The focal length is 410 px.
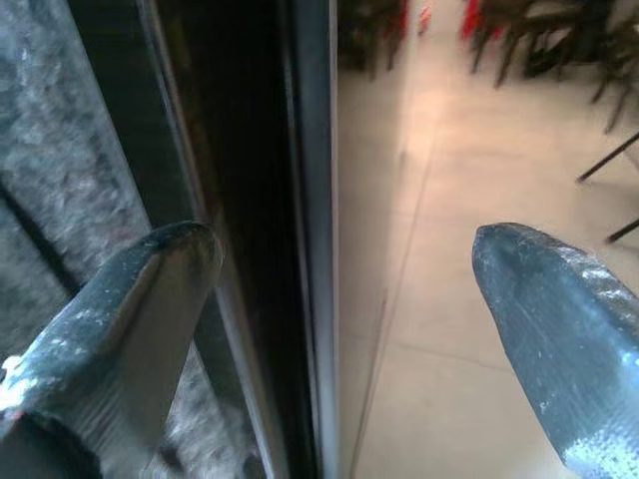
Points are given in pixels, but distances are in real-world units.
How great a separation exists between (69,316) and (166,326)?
15mm

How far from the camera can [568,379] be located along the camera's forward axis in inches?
2.62

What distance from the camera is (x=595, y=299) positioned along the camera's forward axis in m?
0.06

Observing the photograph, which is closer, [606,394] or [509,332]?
[606,394]

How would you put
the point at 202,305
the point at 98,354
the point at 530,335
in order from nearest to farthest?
the point at 98,354
the point at 530,335
the point at 202,305

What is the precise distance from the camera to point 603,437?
0.06m

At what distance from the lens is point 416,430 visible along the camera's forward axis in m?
0.82

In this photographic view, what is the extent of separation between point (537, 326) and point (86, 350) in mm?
74

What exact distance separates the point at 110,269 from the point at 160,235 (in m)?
0.01

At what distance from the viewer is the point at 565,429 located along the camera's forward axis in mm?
67

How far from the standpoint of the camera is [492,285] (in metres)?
0.09

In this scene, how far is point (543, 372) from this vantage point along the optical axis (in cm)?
7.3

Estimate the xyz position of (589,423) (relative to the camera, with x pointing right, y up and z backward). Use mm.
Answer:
(42, -29, -62)

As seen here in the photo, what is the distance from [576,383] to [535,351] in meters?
0.01

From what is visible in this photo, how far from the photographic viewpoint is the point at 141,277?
0.07m

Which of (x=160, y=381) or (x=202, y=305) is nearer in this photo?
(x=160, y=381)

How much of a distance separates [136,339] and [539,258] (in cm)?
7.1

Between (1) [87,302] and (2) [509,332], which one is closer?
(1) [87,302]

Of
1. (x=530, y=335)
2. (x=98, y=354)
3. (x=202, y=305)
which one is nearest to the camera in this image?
(x=98, y=354)

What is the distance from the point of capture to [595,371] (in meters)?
0.06

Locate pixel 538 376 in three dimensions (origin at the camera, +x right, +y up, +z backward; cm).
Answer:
(4.0, -2.6, -7.4)

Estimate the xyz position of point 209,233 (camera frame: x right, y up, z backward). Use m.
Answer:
(-0.027, 0.001, -0.100)
